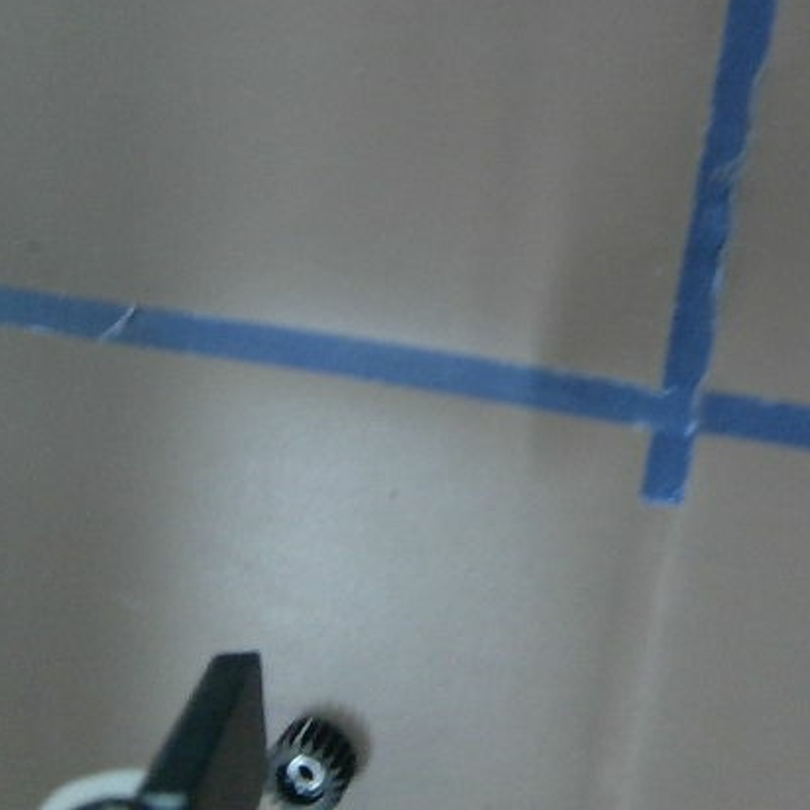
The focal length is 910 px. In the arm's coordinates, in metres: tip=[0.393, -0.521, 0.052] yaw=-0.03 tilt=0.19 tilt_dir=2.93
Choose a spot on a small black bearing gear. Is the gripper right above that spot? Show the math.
Small black bearing gear: at (313, 761)
Spot straight below the gripper: (563, 560)
Gap right in the image ≈ -0.064 m
Gap up in the image ≈ -0.055 m
Image right, in the arm's axes = (cos(yaw), sin(yaw)) = (cos(-0.03), sin(-0.03)) = (1.000, -0.030)
Image up, in the arm's axes = (-sin(yaw), cos(yaw)) = (0.030, 1.000)
Move = gap right × image right + gap up × image up = -0.064 × (1.000, -0.030) + (-0.055) × (0.030, 1.000) = (-0.066, -0.053) m
Goal = tip + move = (0.393, -0.521) + (-0.066, -0.053) = (0.327, -0.574) m
Length of the move = √((-0.066)² + (-0.053)²) = 0.085 m
Lined up (within 0.02 m)? 0.085 ≥ 0.02, so no
